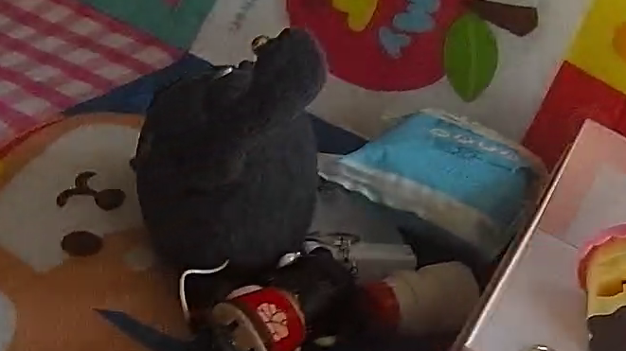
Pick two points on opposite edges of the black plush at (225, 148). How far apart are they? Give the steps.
Physical span: about 6.6 cm
Endpoints: (139, 143), (316, 155)
Span in the image = sqrt((316 - 139)^2 + (155 - 143)^2) = 177 px
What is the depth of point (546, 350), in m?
0.282
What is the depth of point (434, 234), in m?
0.276
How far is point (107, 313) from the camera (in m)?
0.247
